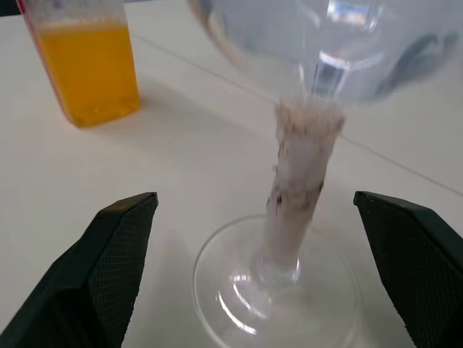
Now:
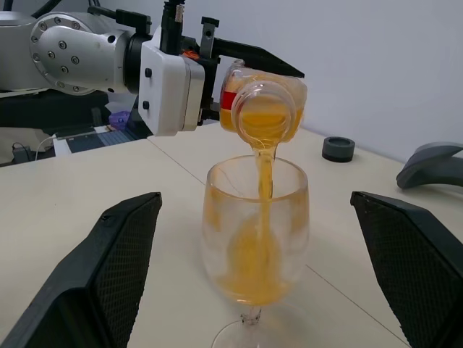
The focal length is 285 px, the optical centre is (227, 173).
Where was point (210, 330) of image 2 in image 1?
[183, 268]
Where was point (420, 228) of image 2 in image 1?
on the gripper
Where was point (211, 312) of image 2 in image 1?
[183, 233]
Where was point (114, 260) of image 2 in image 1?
on the gripper
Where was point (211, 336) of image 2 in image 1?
[186, 281]
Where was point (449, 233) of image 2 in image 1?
on the gripper
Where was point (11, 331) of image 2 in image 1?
on the gripper
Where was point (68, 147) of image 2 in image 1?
out of view
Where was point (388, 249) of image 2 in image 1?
on the gripper
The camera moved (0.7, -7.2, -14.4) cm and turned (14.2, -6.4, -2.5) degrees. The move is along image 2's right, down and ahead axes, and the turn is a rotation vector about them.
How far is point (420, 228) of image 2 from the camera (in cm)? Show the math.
Same point in image 1: it moves with the camera, so can't triangulate
Depth ≈ 6.8 cm
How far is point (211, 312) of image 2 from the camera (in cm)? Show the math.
Same point in image 1: (183, 233)
Lens distortion: small
With the camera's turn undone = (183, 233) rotated by (-14.2, 6.4, 2.5) degrees = (209, 310)
Disparity in x = 209 - 211 = -2 px, too small to triangulate
Depth ≈ 27.1 cm
